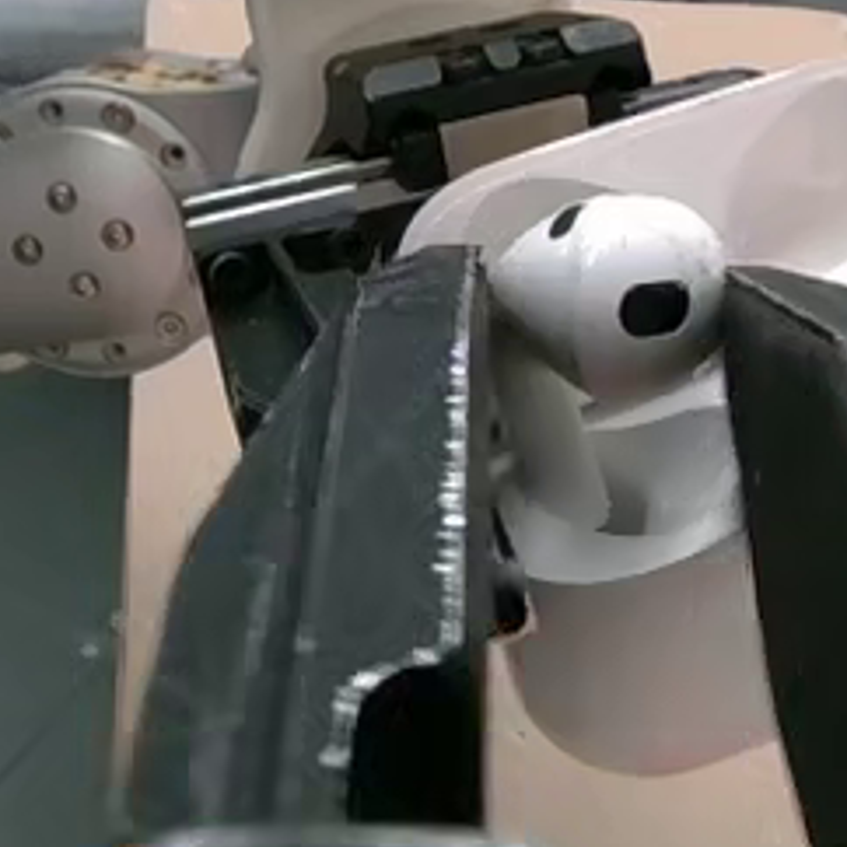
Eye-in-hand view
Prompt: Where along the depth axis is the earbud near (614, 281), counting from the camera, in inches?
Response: Estimated at 4 in.

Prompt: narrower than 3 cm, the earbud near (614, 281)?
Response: Yes

